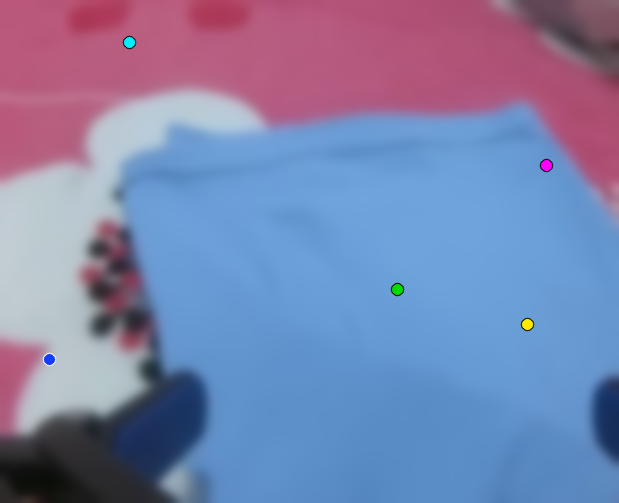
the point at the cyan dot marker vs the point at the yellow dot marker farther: The point at the cyan dot marker
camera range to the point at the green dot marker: 26cm
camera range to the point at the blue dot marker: 23cm
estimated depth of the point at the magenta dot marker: 33cm
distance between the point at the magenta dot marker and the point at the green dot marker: 13cm
